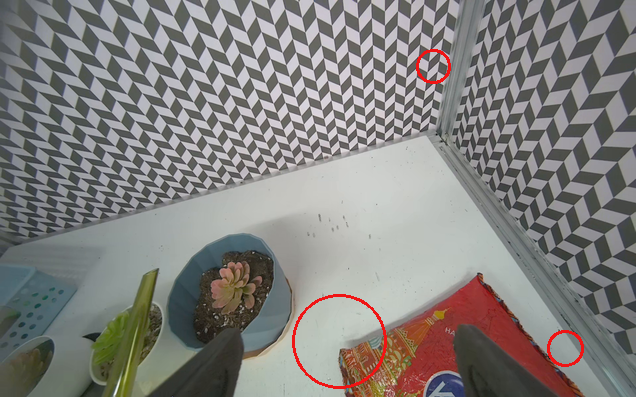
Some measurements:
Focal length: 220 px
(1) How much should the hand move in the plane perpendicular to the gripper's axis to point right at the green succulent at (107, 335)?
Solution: Left by 10.9 in / down by 6.5 in.
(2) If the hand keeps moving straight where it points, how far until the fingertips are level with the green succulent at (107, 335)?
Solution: 4.4 in.
